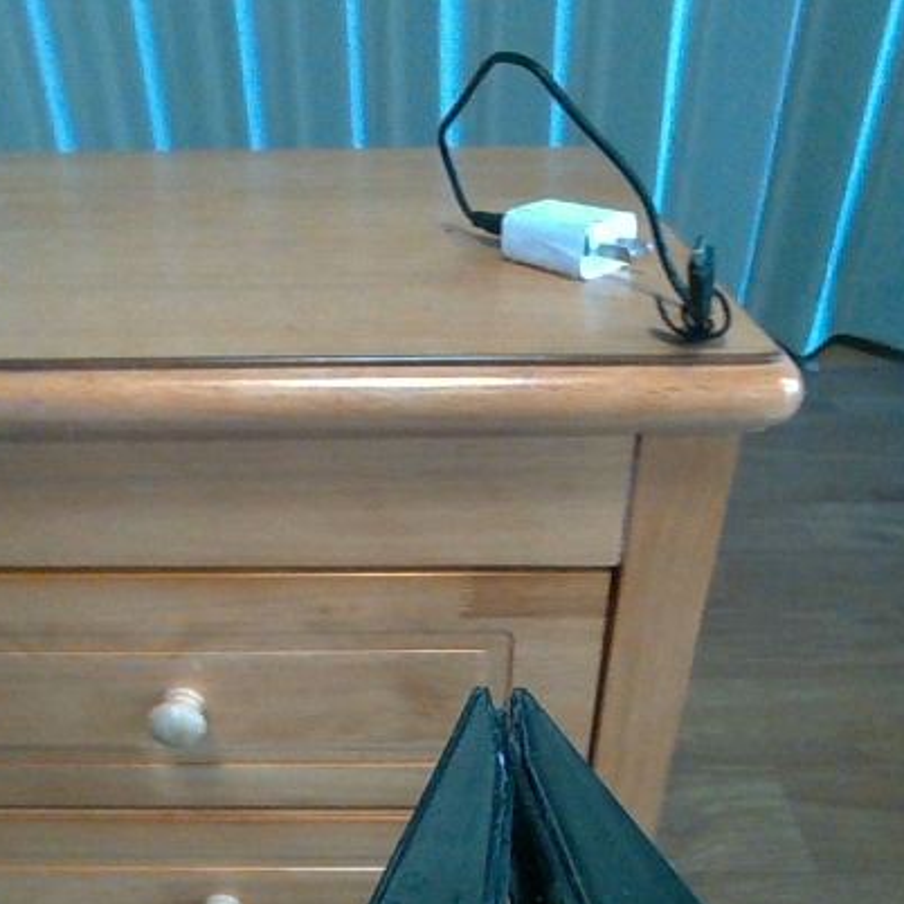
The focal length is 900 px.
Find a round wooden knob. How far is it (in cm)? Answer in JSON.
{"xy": [176, 722], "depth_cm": 38.2}
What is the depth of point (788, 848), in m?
0.72
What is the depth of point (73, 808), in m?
0.45
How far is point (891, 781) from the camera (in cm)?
77.1
